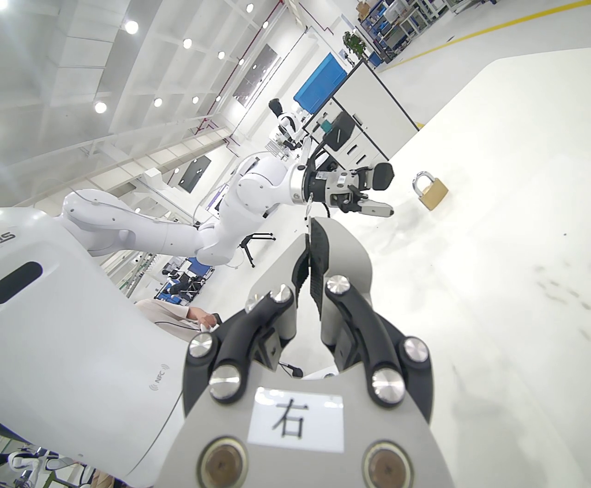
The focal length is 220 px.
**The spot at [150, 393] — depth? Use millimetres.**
305 millimetres

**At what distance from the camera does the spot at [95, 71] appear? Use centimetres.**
263.6 centimetres

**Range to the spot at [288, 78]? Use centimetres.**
528.8 centimetres

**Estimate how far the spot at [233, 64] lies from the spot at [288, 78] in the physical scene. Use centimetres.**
134.6 centimetres

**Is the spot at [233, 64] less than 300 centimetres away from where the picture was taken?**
no

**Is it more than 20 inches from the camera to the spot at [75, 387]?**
no

